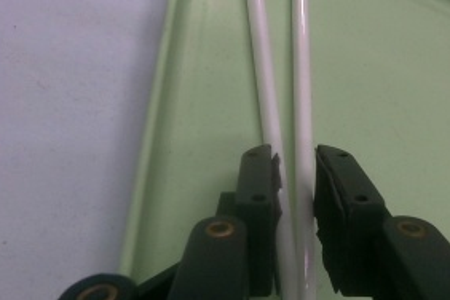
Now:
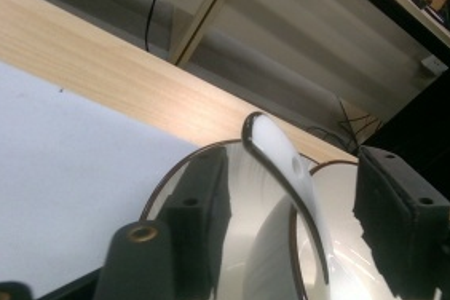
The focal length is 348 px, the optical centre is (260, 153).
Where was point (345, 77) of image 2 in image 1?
out of view
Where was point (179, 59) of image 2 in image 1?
out of view
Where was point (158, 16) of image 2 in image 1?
out of view
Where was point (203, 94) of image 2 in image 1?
out of view
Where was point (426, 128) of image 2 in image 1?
out of view
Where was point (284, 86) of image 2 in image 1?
out of view
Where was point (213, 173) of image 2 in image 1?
on the gripper
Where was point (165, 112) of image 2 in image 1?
out of view
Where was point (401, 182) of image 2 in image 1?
on the gripper
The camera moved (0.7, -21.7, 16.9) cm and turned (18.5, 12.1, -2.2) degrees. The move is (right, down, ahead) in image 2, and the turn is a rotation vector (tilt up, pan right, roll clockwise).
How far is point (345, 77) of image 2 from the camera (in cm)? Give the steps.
In image 1: out of view, so can't triangulate
Depth ≈ 158.9 cm
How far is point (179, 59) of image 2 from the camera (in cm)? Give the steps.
In image 1: out of view, so can't triangulate
Depth ≈ 141.2 cm
